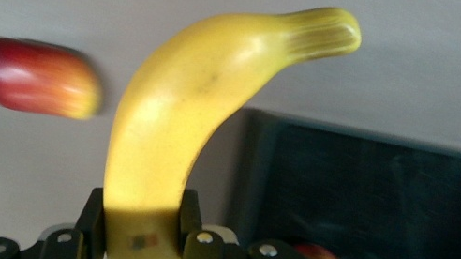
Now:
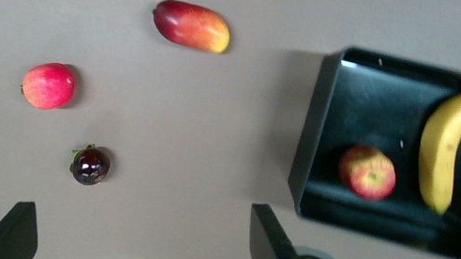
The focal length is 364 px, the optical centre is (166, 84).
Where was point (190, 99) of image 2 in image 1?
[51, 186]
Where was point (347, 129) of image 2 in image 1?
[286, 218]
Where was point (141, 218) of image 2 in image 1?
out of view
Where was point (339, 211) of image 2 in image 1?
out of view
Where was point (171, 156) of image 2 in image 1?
out of view
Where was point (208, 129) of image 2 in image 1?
hidden
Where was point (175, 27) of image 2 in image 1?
[0, 87]
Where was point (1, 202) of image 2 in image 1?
out of view
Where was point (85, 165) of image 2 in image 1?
out of view
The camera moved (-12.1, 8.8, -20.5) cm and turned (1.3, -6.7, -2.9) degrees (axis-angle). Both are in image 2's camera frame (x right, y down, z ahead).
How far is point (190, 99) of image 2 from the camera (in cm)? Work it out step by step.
Match in image 1: (51, 186)
Lens distortion: small
Corrected for the turn = (51, 186) rotated by (-1.3, 6.7, 2.9) degrees = (91, 187)
Disparity in x = 91 - 190 = -99 px
Pixels from centre = 91 - 166 = -75 px
Depth = (focal length · move right - pixels from centre · move ahead) / disparity = (364 · (-12.1) - (-75) · (-20.5)) / (-99) = (-4404.4 - 1537.5) / (-99) = -5941.9 / (-99) = 60.0 cm
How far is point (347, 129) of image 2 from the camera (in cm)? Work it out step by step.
Match in image 1: (286, 218)
Lens distortion: small
Corrected for the turn = (286, 218) rotated by (-1.3, 6.7, 2.9) degrees = (329, 241)
Disparity in y = 241 - 129 = 112 px
Pixels from centre = 241 - 84 = 157 px
Depth = (focal length · move down - pixels from centre · move ahead) / disparity = (364 · 8.8 - 157 · (-20.5)) / 112 = (3203.2 - (-3218.5)) / 112 = 6421.7 / 112 = 57.3 cm
